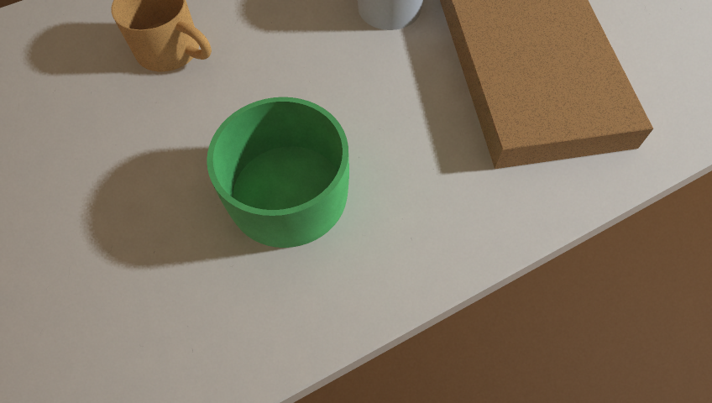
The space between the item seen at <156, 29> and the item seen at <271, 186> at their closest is 4.3 inches.
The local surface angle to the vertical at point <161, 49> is 1 degree.
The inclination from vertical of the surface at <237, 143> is 2 degrees.
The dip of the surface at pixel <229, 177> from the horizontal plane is 86 degrees.
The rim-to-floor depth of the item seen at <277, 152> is 2.5 inches.
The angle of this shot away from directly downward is 29 degrees.
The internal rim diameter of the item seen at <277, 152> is 4.1 inches.
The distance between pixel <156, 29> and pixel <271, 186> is 7.5 inches.
